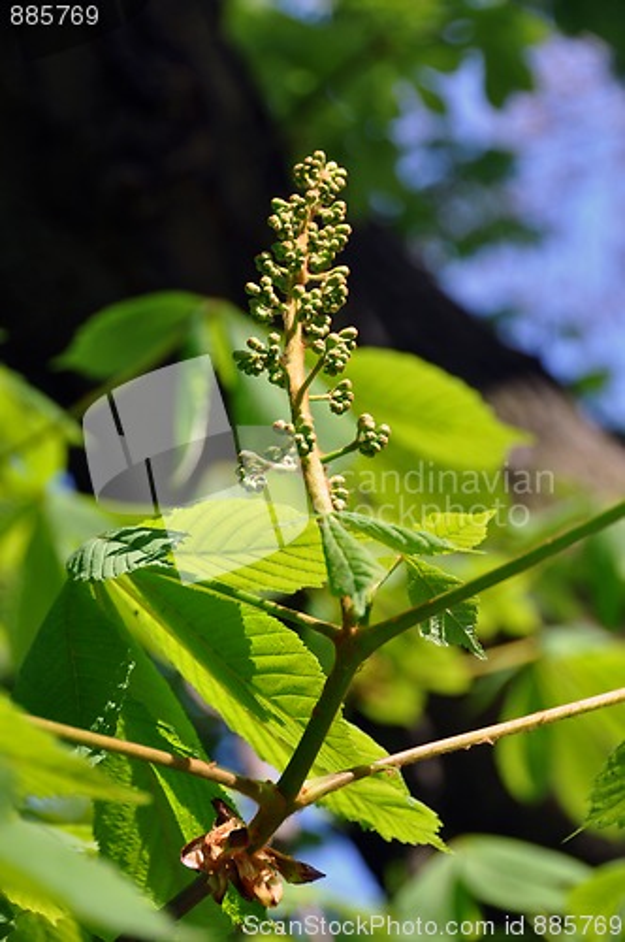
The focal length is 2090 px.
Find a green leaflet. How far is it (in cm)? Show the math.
Location: (264, 690)
Opposite edges: (125, 577), (437, 844)
Apparent size = √((437 - 125)² + (844 - 577)²) = 411 px
Physical size ≈ 11.8 cm
Distance from the camera = focal length × physical size / apparent size = 2090 × 11.8 / 411 = 60.0 cm
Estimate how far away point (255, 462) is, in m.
0.594
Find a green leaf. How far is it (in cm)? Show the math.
Location: (134, 711)
Opposite edges: (63, 594), (217, 918)
Apparent size = √((217 - 63)² + (918 - 594)²) = 359 px
Physical size ≈ 10.5 cm
Distance from the camera = focal length × physical size / apparent size = 2090 × 10.5 / 359 = 61.1 cm
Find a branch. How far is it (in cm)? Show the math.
Location: (155, 758)
Opposite edges: (29, 718), (266, 790)
Apparent size = √((266 - 29)² + (790 - 718)²) = 248 px
Physical size ≈ 6.5 cm
Distance from the camera = focal length × physical size / apparent size = 2090 × 6.5 / 248 = 54.8 cm
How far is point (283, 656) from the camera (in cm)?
59.5
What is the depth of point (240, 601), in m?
0.599
